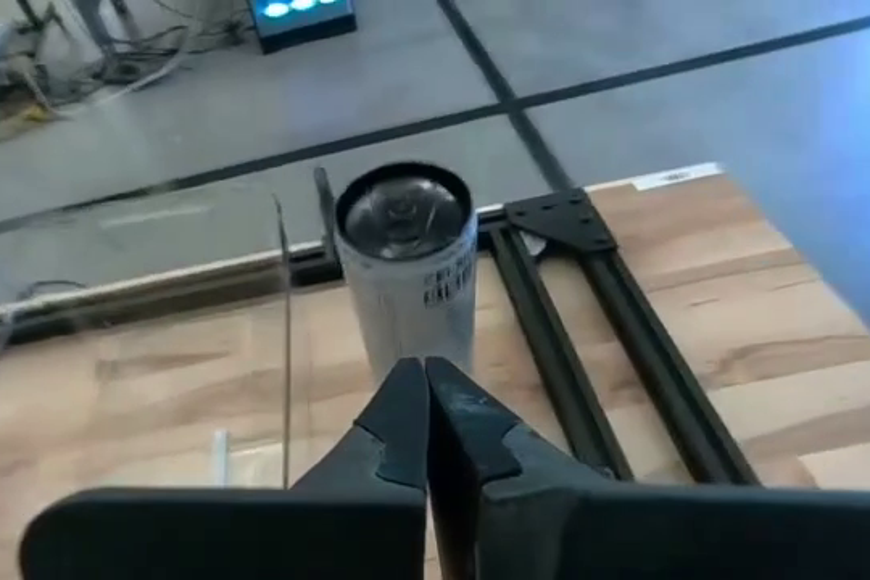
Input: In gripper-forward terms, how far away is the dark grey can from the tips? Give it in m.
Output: 0.088
